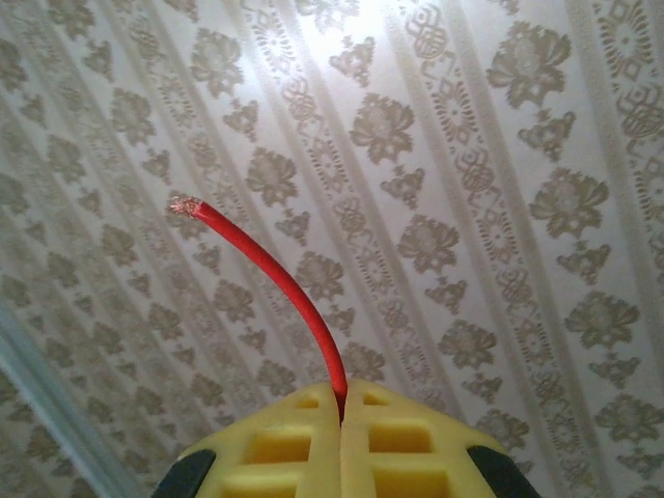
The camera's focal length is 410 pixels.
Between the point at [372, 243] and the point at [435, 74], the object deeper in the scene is the point at [372, 243].
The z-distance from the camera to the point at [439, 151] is 403 mm.
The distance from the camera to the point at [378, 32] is 378 mm.
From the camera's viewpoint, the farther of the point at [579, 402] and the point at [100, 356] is the point at [100, 356].
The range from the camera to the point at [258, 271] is 530 mm.
